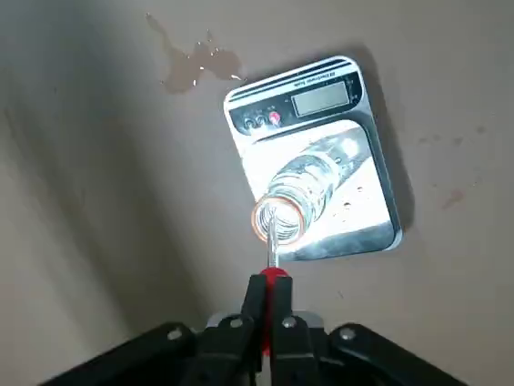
The real-world width of the electronic balance at column 314, row 157 is close to 0.14 m.
In the comparison between the electronic balance at column 314, row 157 and the red-topped dropper at column 269, row 259, the closer to the camera is the red-topped dropper.
The longest side of the electronic balance at column 314, row 157 is approximately 0.20 m.
